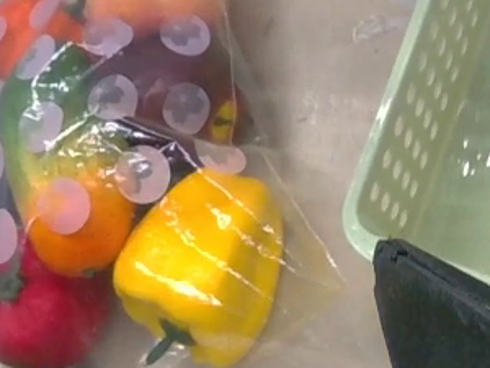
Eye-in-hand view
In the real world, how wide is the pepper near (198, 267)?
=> about 81 mm
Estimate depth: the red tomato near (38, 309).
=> about 359 mm
